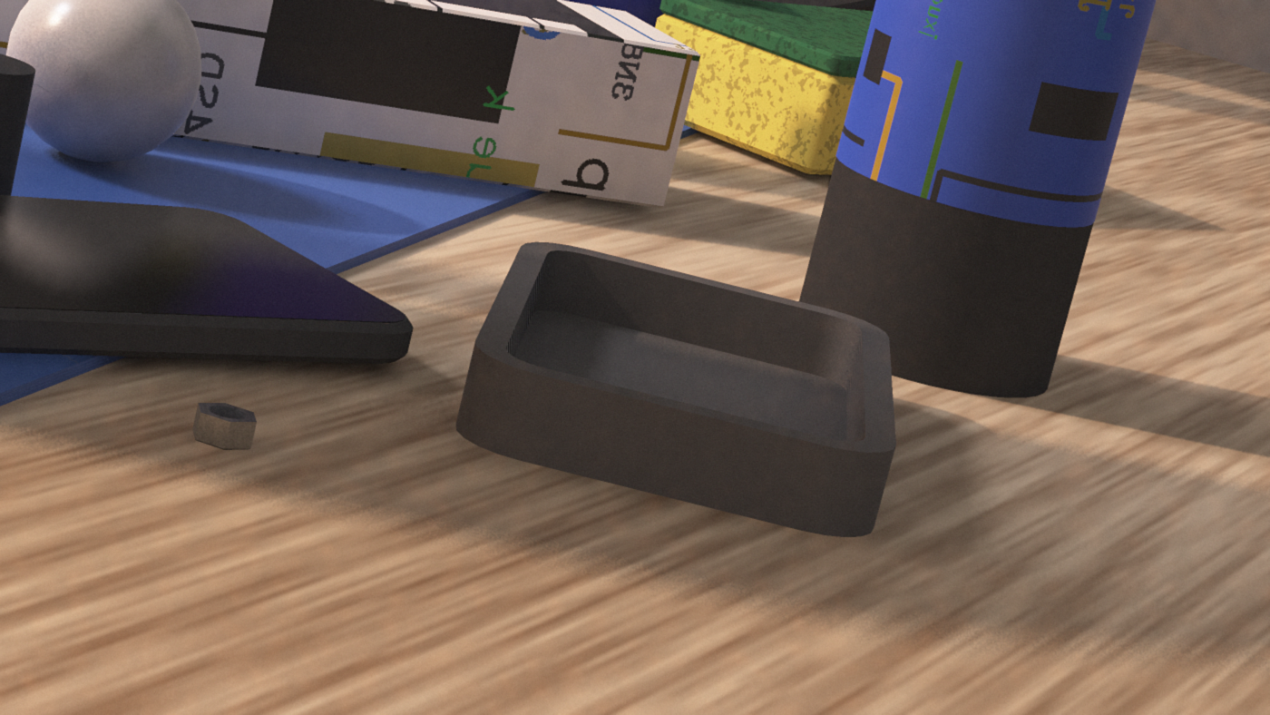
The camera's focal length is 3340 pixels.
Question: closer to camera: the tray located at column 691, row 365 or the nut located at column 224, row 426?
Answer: nut

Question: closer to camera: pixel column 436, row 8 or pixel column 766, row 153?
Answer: pixel column 436, row 8

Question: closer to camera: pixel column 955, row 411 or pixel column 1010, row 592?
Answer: pixel column 1010, row 592

